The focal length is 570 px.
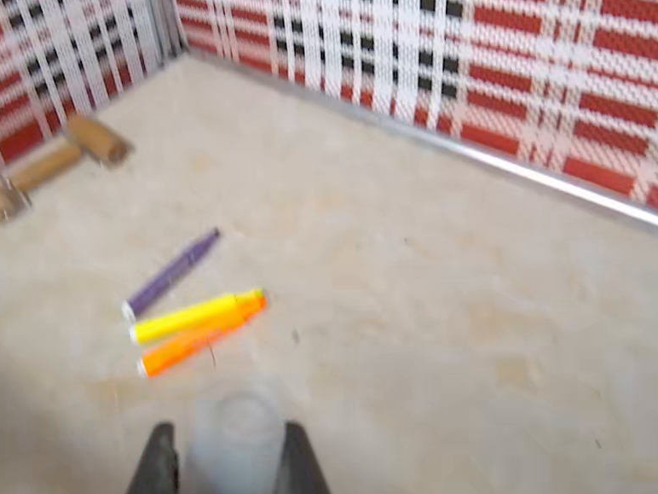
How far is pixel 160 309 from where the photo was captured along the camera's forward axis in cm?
53.6

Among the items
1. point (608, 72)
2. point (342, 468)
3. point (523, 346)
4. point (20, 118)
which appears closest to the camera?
point (342, 468)

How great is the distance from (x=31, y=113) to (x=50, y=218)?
0.23 meters

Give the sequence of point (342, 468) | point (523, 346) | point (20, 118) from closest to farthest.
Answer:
point (342, 468)
point (523, 346)
point (20, 118)

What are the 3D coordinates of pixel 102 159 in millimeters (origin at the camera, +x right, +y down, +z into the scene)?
(-280, -98, 665)

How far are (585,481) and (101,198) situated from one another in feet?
1.66

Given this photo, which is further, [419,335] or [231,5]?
[231,5]

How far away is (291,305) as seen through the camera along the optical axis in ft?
1.77

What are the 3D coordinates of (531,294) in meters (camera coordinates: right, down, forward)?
(0.167, 0.032, 0.546)

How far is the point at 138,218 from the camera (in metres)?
0.61

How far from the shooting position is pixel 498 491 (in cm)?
44.2

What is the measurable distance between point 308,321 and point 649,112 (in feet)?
1.21

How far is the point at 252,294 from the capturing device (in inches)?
21.06

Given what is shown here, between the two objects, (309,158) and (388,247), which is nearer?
(388,247)

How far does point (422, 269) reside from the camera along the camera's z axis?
56.5 centimetres

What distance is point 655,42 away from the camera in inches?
21.19

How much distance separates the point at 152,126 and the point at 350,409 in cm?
43.5

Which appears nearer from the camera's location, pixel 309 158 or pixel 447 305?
pixel 447 305

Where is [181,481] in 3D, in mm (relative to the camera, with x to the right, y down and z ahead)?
(-21, 30, 84)

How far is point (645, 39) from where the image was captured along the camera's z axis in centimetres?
54.2

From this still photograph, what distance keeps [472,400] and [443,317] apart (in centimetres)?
7.0

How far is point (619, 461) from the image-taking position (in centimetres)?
45.7

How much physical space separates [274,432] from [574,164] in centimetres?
64.7
